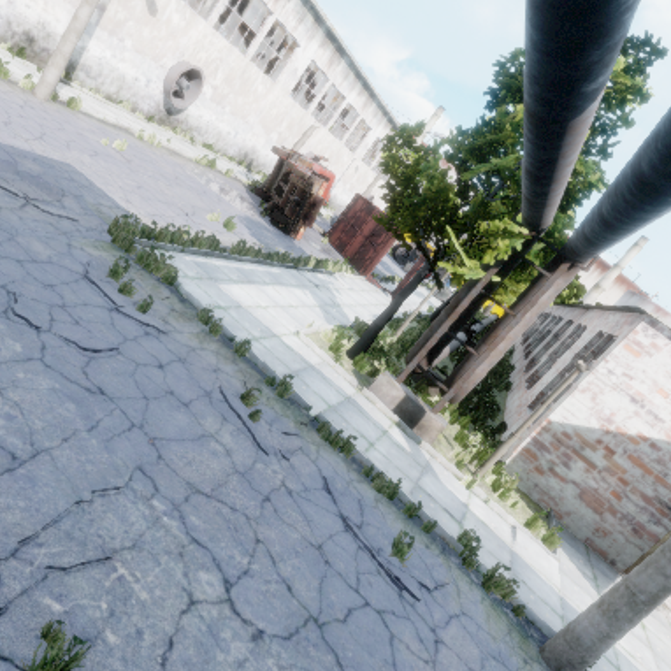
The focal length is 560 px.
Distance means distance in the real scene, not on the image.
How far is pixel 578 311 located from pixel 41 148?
24.1m

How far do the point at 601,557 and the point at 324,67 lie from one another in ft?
107

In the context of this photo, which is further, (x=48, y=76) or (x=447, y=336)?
(x=48, y=76)

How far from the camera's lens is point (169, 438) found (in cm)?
641

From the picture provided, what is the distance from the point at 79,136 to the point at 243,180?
50.5 feet

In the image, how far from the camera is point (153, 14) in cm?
2278

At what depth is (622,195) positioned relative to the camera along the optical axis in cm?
546

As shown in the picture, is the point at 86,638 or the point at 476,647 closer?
the point at 86,638

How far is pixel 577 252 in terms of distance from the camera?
34.2 ft

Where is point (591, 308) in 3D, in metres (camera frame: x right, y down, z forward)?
(10.00, -1.16, 23.92)

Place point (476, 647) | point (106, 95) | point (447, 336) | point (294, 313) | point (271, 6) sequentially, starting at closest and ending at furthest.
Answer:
1. point (476, 647)
2. point (447, 336)
3. point (294, 313)
4. point (106, 95)
5. point (271, 6)

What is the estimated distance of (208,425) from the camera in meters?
7.21

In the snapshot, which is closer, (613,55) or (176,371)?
(613,55)

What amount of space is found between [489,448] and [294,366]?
576 centimetres

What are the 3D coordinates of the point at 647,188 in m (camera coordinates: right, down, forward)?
(2.40, -1.17, 4.71)

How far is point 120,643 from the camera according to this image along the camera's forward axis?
3.99m

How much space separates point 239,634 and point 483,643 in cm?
394

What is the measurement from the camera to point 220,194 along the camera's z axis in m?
22.5

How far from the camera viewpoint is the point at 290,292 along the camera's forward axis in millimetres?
16122

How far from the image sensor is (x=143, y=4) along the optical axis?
22.0 metres

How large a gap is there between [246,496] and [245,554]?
0.91 metres

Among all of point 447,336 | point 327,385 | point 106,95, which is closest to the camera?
point 327,385

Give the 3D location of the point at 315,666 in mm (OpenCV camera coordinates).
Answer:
(-216, 2939, 5157)
